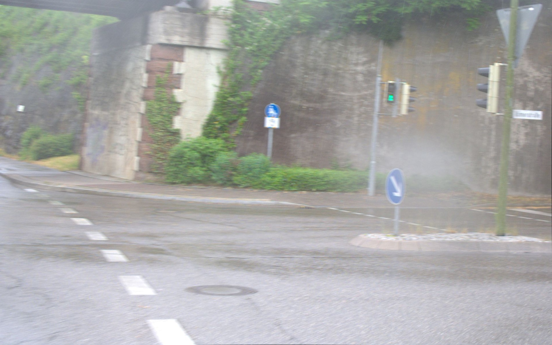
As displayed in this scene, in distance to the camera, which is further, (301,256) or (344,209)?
(344,209)

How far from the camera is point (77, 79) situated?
48.0 metres

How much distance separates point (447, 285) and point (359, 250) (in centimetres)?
372

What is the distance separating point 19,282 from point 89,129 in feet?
115

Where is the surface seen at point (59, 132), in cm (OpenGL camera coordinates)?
(-1020, 170, -4677)

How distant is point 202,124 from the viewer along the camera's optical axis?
31.6 meters

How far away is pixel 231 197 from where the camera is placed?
26311 millimetres

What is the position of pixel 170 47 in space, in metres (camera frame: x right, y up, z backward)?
(-3.28, 3.80, -31.11)

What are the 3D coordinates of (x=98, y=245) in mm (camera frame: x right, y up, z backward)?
(-2773, -1208, -15567)

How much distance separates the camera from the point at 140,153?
32.2 meters

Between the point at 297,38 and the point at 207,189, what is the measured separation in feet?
19.3

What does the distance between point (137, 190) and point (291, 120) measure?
5564mm

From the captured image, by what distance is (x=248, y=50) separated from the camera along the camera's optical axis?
3164 cm

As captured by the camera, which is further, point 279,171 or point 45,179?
point 45,179

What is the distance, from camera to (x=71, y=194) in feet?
95.0

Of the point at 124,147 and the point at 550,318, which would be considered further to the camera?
the point at 124,147

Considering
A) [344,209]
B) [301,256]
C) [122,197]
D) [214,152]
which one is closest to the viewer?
[301,256]

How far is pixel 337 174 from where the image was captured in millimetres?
27911

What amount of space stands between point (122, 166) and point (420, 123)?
1096 cm

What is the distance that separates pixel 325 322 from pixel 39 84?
145 ft

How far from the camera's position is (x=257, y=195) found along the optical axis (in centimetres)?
2723

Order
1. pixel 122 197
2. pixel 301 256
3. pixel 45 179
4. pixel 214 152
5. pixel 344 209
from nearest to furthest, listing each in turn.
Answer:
pixel 301 256
pixel 344 209
pixel 122 197
pixel 214 152
pixel 45 179

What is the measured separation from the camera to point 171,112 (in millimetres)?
31125
